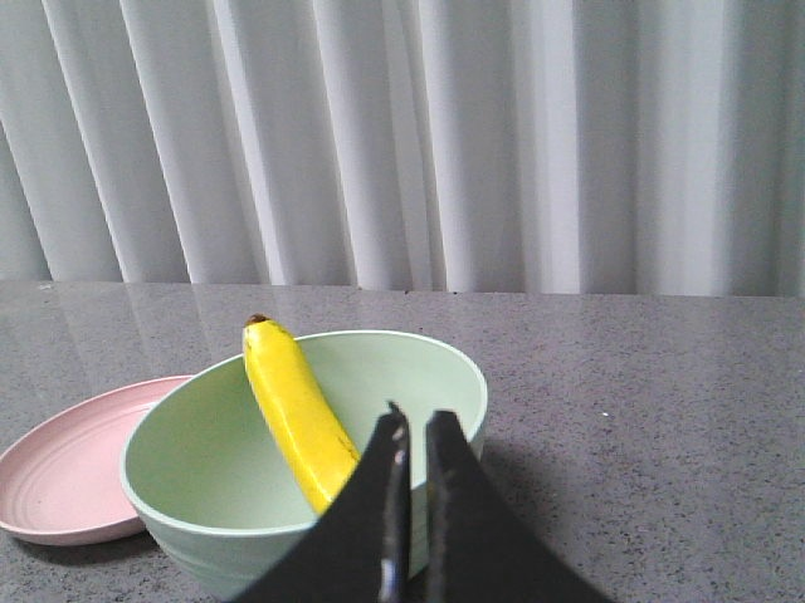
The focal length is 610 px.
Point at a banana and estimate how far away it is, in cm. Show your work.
Position in the image: (315, 442)
Edge pixels: (267, 425), (323, 395)
Apparent size = √((323 − 267)² + (425 − 395)²) = 64 px
True size ≈ 3.8 cm
Depth = focal length × true size ÷ apparent size = 610 × 3.8 ÷ 64 = 36.2 cm
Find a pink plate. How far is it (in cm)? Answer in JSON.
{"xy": [63, 496], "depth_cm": 45.2}
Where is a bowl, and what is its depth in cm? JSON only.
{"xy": [210, 486], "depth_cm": 37.1}
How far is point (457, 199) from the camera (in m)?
0.72
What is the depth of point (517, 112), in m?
0.67
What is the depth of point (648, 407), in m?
0.47
